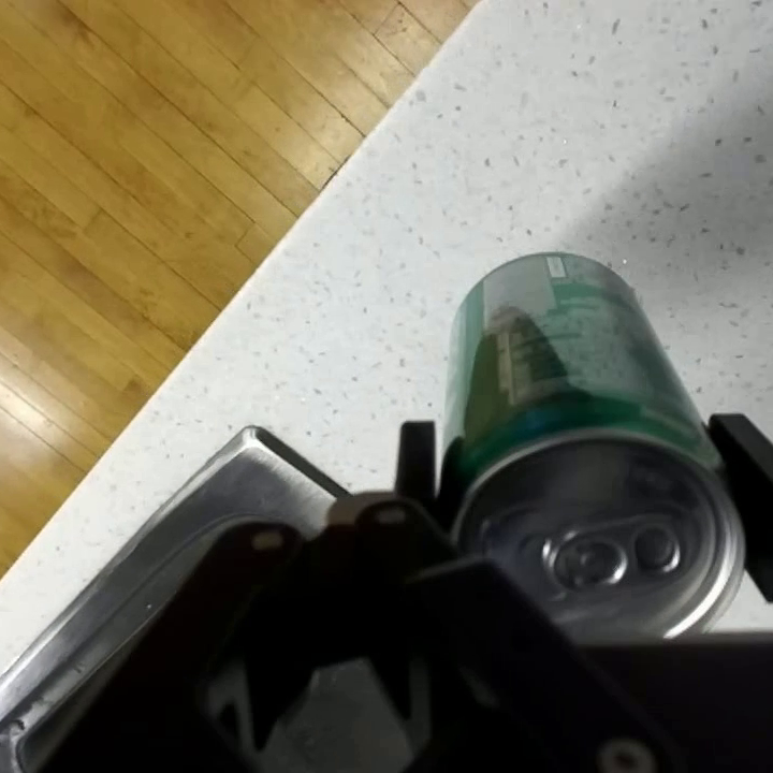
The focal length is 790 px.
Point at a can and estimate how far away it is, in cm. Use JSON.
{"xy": [582, 465], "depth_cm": 13.5}
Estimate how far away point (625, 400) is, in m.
0.139
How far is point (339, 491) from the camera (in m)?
0.372
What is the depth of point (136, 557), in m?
0.412
